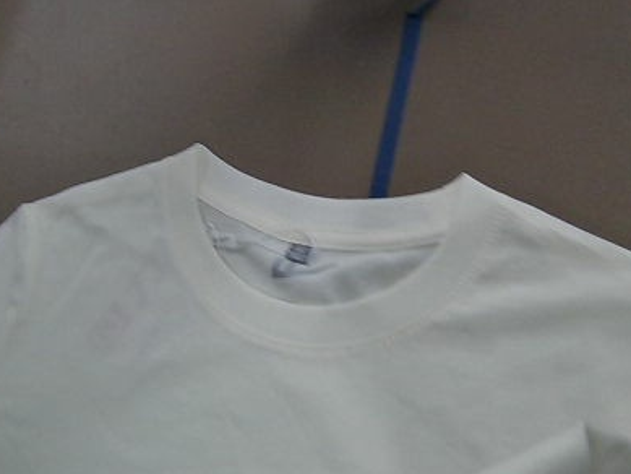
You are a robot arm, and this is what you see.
**Question:** How far away from the viewer does the point at x=278, y=46 sit (centimeters)? No need to be exact.
**Answer:** approx. 45 centimeters

**Question:** How far from the camera would you say the point at x=356, y=283 is (centimeters)? No need to be exact.
**Answer:** approx. 40 centimeters

**Question:** Does the point at x=461, y=396 or the point at x=68, y=142 sit farther from the camera?
**Answer:** the point at x=68, y=142

**Question:** Can you tell me which is farther away, the point at x=223, y=245 or the point at x=545, y=245?
**Answer:** the point at x=223, y=245

**Question:** the depth at the point at x=521, y=75 (centimeters)? No need to be exact.
**Answer:** approx. 39 centimeters

